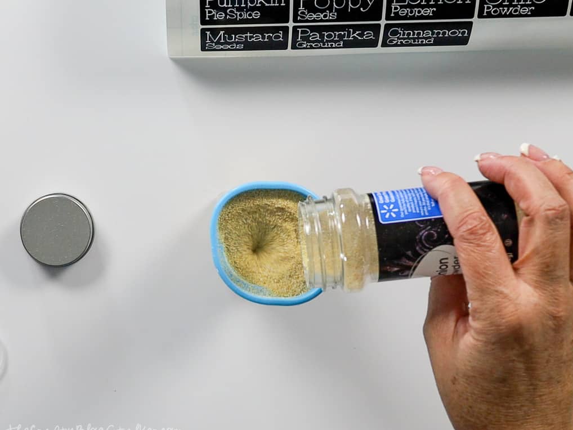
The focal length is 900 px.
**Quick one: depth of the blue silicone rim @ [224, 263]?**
around 50.3 cm

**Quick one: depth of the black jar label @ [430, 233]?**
around 41.2 cm

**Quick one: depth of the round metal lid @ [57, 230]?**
around 51.1 cm

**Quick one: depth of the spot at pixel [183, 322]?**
around 53.3 cm

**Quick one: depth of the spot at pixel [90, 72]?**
around 51.7 cm

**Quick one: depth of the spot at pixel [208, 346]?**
around 53.5 cm

